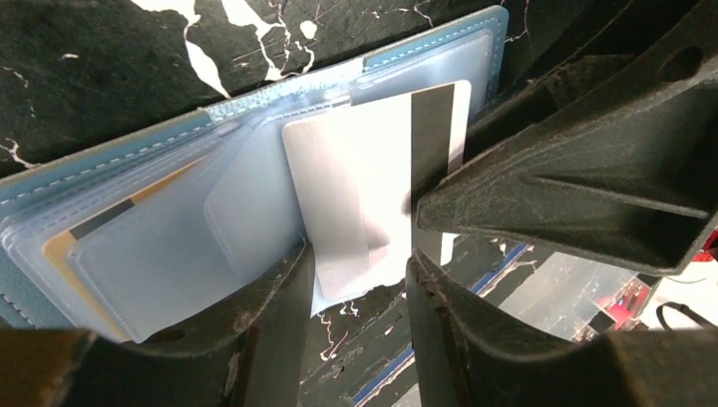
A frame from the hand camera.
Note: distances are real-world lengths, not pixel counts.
Operator: Measure the spot at (51,65) to the spot at (79,125), straight line.
Robot: 1.3 centimeters
Operator: Which is at a greater distance from the camera, the spot at (51,65) or the spot at (530,266)?
A) the spot at (51,65)
B) the spot at (530,266)
Robot: B) the spot at (530,266)
Operator: Which is farther away in this picture, the spot at (611,307) or the spot at (675,58)?
A) the spot at (675,58)
B) the spot at (611,307)
Robot: B) the spot at (611,307)
Operator: How far into the scene is the spot at (443,151), counting from the camera?
A) 7.6 centimeters
B) 26.8 centimeters
C) 14.2 centimeters
D) 50.5 centimeters
Robot: C) 14.2 centimeters
Operator: From this vantage point, how far off is the spot at (688,122)?
A) 20.4 centimeters
B) 6.4 centimeters
C) 11.4 centimeters
Robot: C) 11.4 centimeters
Operator: quick q: the spot at (79,125) under 5 centimeters from the cam?
A) No
B) Yes
Robot: A) No
